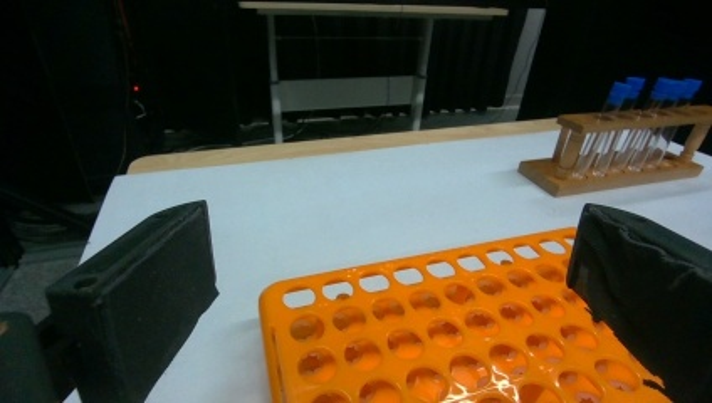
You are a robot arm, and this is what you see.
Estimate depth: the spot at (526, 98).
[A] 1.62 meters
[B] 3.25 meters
[A] 1.62 meters
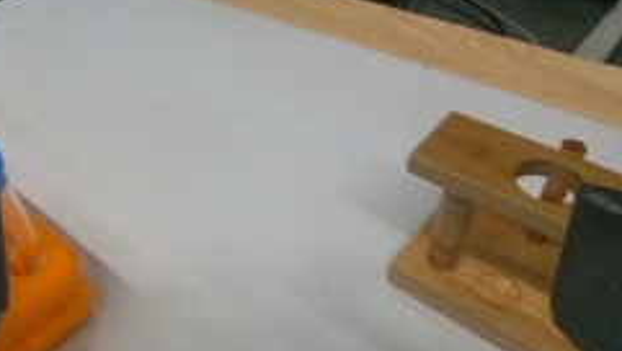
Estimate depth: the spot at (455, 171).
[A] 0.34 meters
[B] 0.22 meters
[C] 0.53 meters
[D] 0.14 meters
[B] 0.22 meters
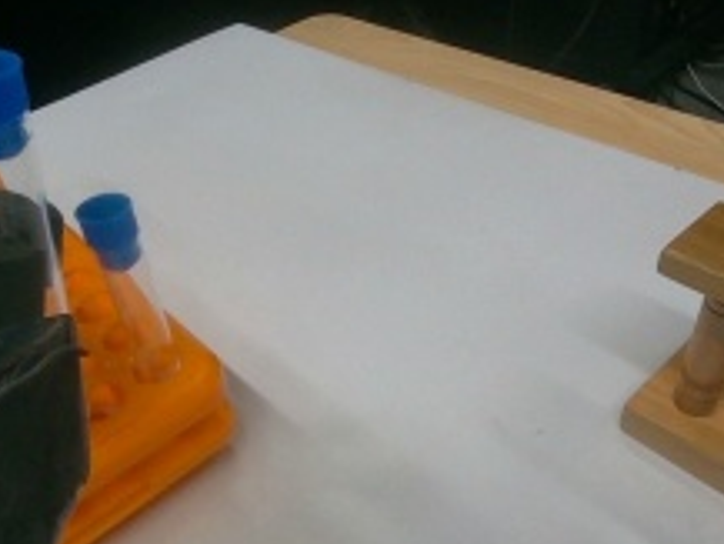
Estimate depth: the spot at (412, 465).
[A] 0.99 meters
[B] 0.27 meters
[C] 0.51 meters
[B] 0.27 meters
